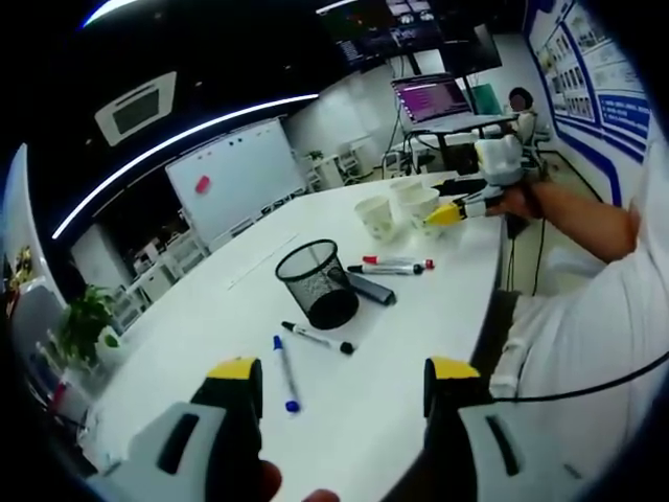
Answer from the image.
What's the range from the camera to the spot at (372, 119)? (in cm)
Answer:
438.6 cm, roughly.
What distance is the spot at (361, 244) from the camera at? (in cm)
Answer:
Somewhere near 47.8 cm.
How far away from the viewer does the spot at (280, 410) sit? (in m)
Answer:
Close to 0.203 m.
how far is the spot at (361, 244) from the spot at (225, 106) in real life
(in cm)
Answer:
About 451.8 cm.
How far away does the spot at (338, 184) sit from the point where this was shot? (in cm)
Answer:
452.3 cm from the camera.
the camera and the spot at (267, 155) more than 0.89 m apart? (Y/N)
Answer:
Y.
